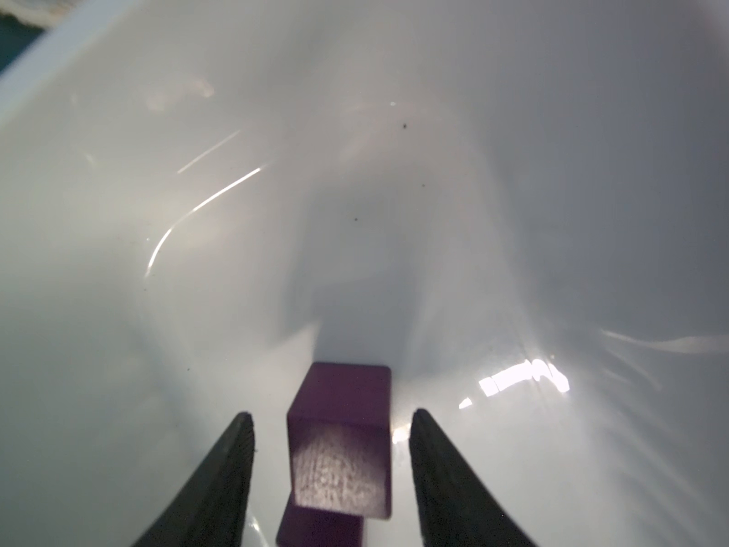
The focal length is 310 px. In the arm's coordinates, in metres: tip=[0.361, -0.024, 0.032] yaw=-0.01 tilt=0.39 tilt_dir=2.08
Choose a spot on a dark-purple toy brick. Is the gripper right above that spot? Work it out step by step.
Dark-purple toy brick: at (337, 426)
Spot straight below the gripper: (327, 433)
Error right in the picture ~ 0.005 m
Error up in the picture ~ 0.012 m
Picture right, in the arm's axes = (cos(yaw), sin(yaw)) = (cos(-0.01), sin(-0.01)) = (1.000, -0.010)
Picture up, in the arm's axes = (-sin(yaw), cos(yaw)) = (0.010, 1.000)
Move = error right * picture right + error up * picture up = 0.005 * (1.000, -0.010) + 0.012 * (0.010, 1.000) = (0.005, 0.012) m
Target = tip + move = (0.361, -0.024) + (0.005, 0.012) = (0.366, -0.012) m
Length of the move = sqrt(0.005**2 + 0.012**2) = 0.013 m
Lined up (within 0.02 m)? 0.013 < 0.02, so yes
